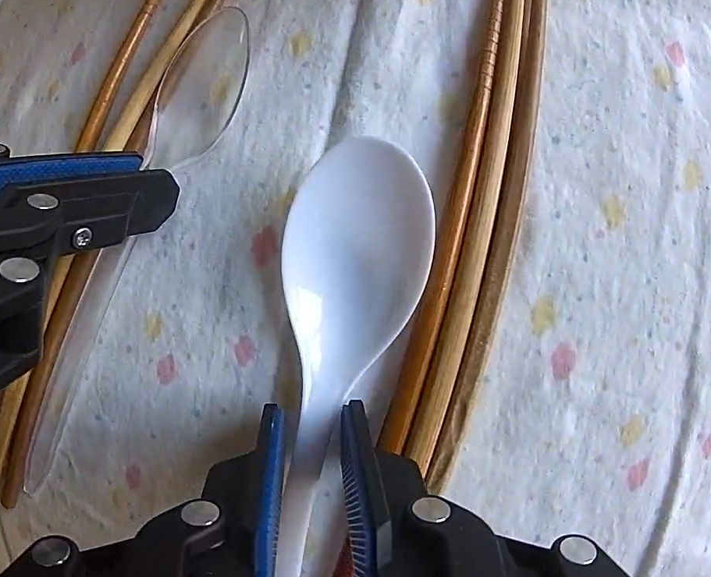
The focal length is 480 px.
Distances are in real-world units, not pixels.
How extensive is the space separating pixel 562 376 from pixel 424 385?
0.045 m

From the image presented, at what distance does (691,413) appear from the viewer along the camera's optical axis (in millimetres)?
130

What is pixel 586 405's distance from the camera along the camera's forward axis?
0.137 metres

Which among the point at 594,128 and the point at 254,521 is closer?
the point at 254,521

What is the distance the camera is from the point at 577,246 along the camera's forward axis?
0.141m

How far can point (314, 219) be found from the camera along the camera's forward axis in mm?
117

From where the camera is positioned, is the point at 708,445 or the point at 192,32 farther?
the point at 192,32

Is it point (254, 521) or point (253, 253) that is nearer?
point (254, 521)

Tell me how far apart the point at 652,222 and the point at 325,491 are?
133mm

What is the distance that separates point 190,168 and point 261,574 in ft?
0.457

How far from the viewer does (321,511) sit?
0.395 ft

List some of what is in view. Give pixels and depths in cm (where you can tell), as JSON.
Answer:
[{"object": "white soup spoon", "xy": [357, 244], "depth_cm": 11.8}, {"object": "clear spoon", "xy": [204, 88]}]

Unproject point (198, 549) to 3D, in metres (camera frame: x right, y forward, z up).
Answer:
(-0.025, 0.067, -0.043)

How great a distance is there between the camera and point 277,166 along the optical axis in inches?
6.25

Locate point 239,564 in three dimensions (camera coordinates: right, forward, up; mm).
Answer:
(-17, 66, -44)

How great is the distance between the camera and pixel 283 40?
0.163 meters

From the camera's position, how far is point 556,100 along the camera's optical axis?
14.5 centimetres

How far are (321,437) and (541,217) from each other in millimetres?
94
